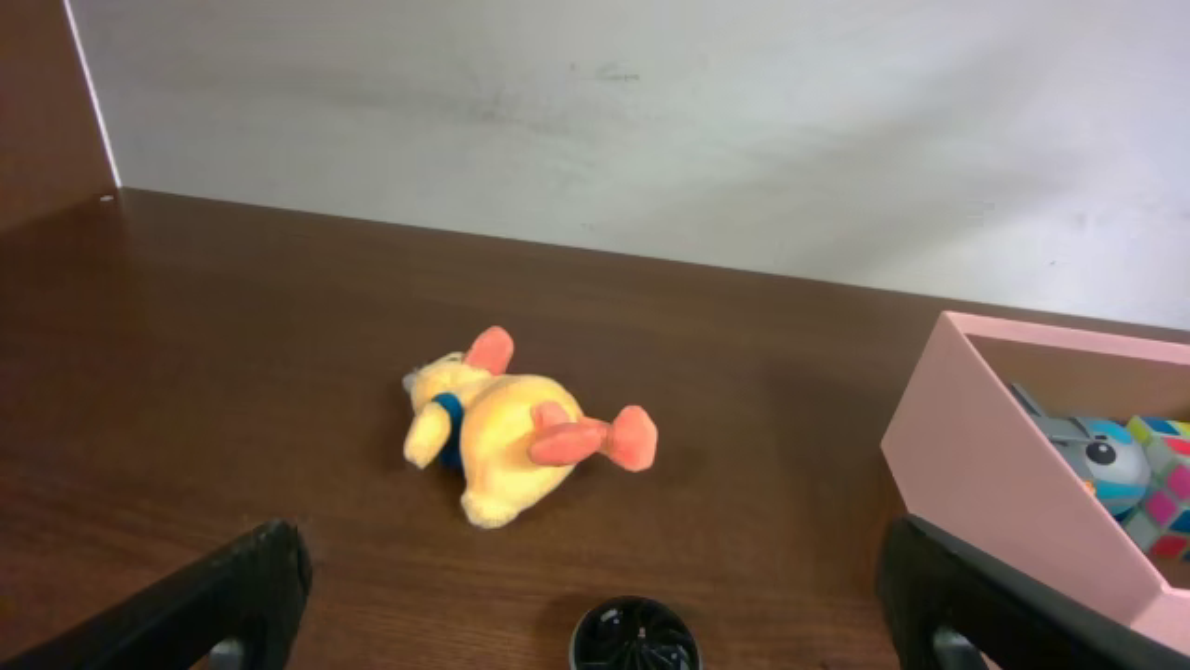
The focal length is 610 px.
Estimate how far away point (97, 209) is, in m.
0.598
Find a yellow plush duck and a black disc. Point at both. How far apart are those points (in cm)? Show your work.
Yellow plush duck: at (502, 425), depth ≈ 29.9 cm
Black disc: at (634, 635), depth ≈ 24.2 cm
Difference across the image ≈ 9.8 cm
Depth difference = 29.9 − 24.2 = 5.7 cm
Straight-line distance = √(difference across the image² + depth difference²) = √(9.8² + 5.7²) = 11.3 cm
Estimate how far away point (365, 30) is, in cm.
54.9
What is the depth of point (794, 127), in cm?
55.4
